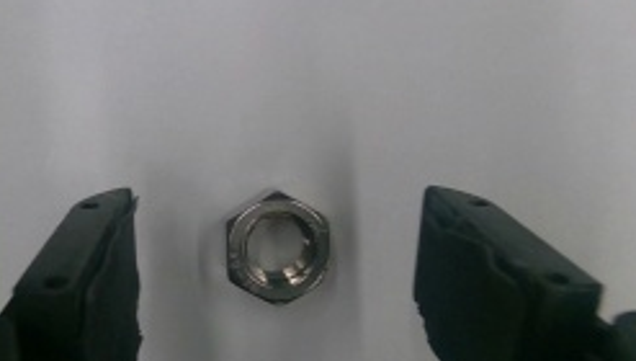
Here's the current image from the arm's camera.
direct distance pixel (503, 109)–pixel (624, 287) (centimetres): 5.1
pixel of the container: Not in the image
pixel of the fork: No fork in view
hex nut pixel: (279, 251)
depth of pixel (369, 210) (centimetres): 12.8
